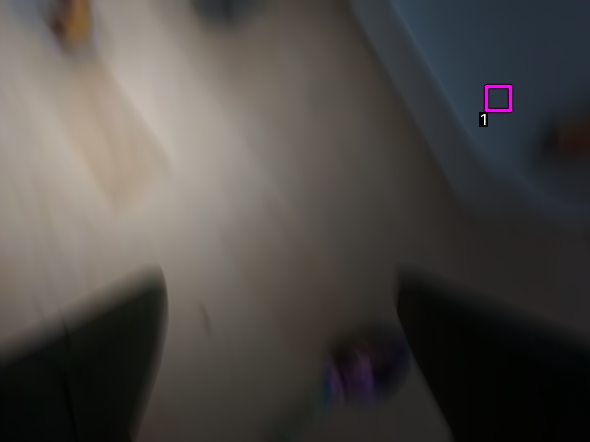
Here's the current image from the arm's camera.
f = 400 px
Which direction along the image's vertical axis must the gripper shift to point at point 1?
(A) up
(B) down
(A) up
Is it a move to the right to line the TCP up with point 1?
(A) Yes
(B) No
(A) Yes
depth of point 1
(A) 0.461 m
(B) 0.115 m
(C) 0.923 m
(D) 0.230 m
(D) 0.230 m
